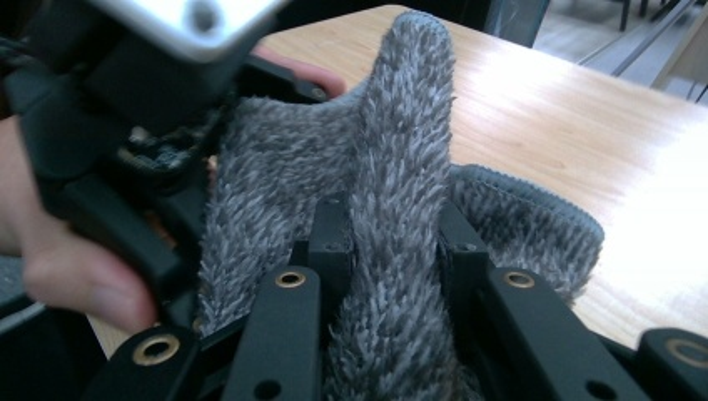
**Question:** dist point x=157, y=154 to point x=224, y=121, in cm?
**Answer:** 2.1 cm

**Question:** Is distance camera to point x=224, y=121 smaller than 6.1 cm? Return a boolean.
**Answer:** False

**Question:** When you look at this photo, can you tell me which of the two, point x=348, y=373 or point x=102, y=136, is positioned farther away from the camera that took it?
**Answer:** Point x=102, y=136

